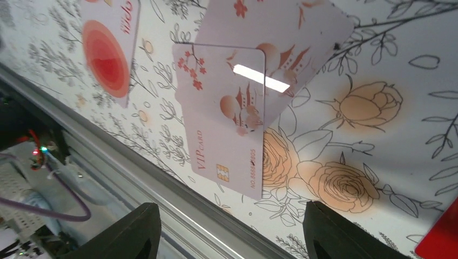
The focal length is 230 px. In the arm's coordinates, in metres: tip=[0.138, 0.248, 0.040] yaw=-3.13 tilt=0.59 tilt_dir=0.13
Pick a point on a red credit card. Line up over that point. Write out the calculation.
Red credit card: at (438, 245)
Where the gripper would land: (272, 169)
Offset right in the image ≈ 0.070 m
Offset up in the image ≈ -0.008 m
Image right, in the arm's axes = (cos(yaw), sin(yaw)) = (cos(-3.13), sin(-3.13)) = (-1.000, -0.012)
Image up, in the arm's axes = (-sin(yaw), cos(yaw)) = (0.012, -1.000)
Move = offset right * image right + offset up * image up = 0.070 * (-1.000, -0.012) + (-0.008) * (0.012, -1.000) = (-0.070, 0.007) m
Goal = tip + move = (0.138, 0.248) + (-0.070, 0.007) = (0.068, 0.255) m
Length of the move = sqrt((-0.070)^2 + 0.007^2) = 0.070 m
Lined up before the move (within 0.02 m)? 0.070 >= 0.02, so no
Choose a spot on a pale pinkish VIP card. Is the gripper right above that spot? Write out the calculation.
Pale pinkish VIP card: at (108, 15)
Where the gripper would land: (272, 169)
Offset right in the image ≈ -0.113 m
Offset up in the image ≈ 0.072 m
Image right, in the arm's axes = (cos(yaw), sin(yaw)) = (cos(-3.13), sin(-3.13)) = (-1.000, -0.012)
Image up, in the arm's axes = (-sin(yaw), cos(yaw)) = (0.012, -1.000)
Move = offset right * image right + offset up * image up = -0.113 * (-1.000, -0.012) + 0.072 * (0.012, -1.000) = (0.114, -0.071) m
Goal = tip + move = (0.138, 0.248) + (0.114, -0.071) = (0.252, 0.177) m
Length of the move = sqrt(0.114^2 + (-0.071)^2) = 0.134 m
Lined up (within 0.02 m)? 0.134 >= 0.02, so no
